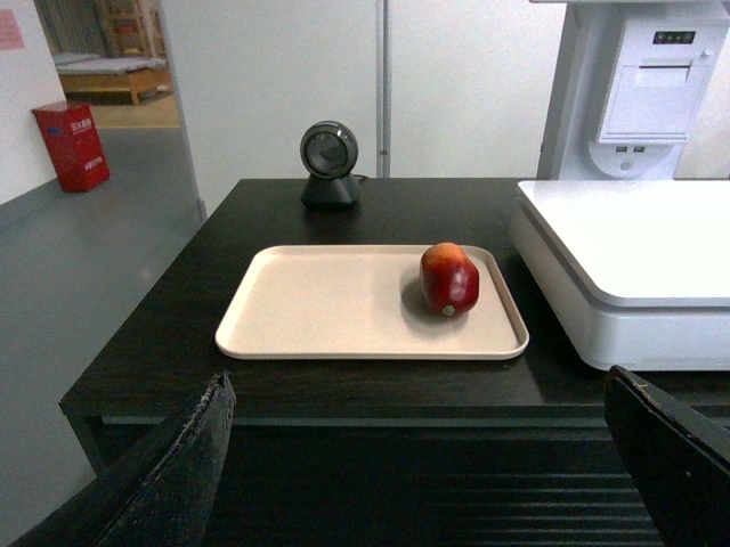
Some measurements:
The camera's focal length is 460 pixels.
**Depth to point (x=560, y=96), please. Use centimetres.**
66.1

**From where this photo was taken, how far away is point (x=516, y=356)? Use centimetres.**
42.7

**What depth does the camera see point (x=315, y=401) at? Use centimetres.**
39.3

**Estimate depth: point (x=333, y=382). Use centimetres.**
41.3

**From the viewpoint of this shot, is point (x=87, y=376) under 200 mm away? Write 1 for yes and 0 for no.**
0

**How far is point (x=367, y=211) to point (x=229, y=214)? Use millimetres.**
223

